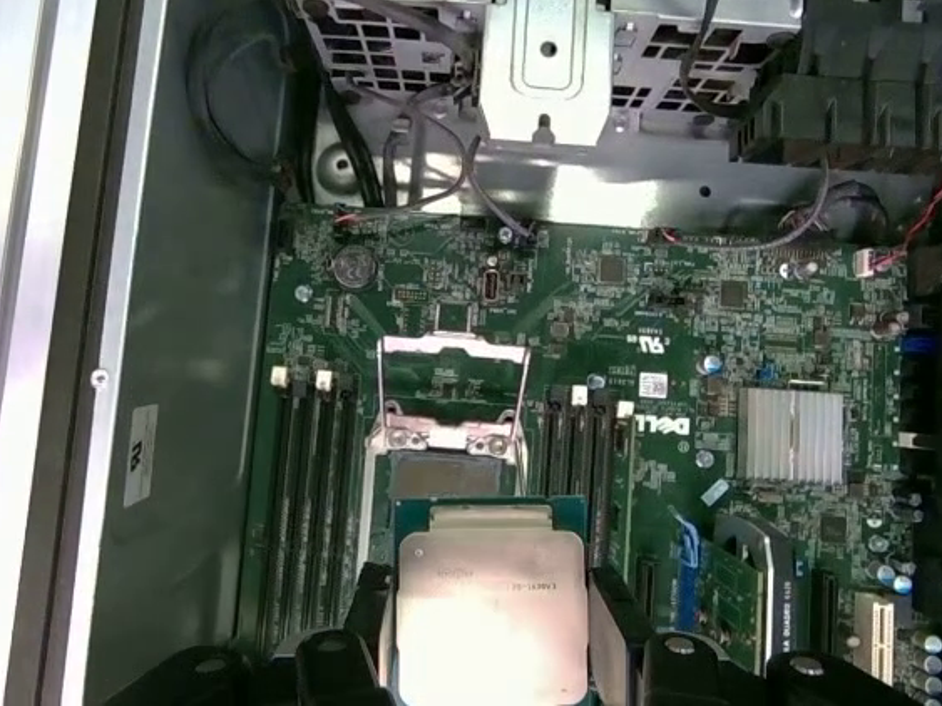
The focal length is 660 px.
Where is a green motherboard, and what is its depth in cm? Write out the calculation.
Pixel: (711, 380)
Edges: (256, 429), (898, 456)
Span in pixels = sqrt((898 - 256)^2 + (456 - 429)^2) = 643 px
Actual span: about 30.2 cm
Distance from the camera = focal length * actual span / span in pixels = 660 * 30.2 / 643 = 31.0 cm
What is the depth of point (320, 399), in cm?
30.9
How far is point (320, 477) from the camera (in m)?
0.307
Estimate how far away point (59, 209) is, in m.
0.348
